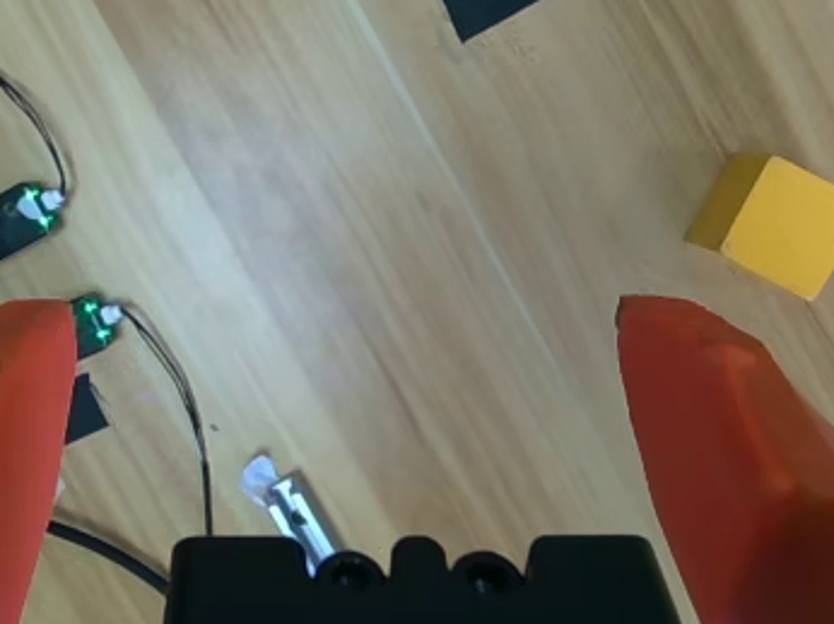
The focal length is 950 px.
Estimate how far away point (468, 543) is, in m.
0.395
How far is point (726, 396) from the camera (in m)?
0.116
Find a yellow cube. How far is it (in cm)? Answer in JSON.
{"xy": [774, 220], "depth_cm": 32.9}
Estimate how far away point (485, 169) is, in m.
0.375
